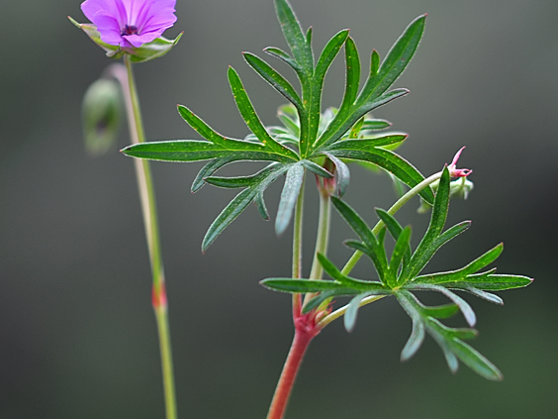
**Question:** In this picture, how far from the camera is the purple flower seen at (130,12) (mm)?
**Answer:** 118 mm

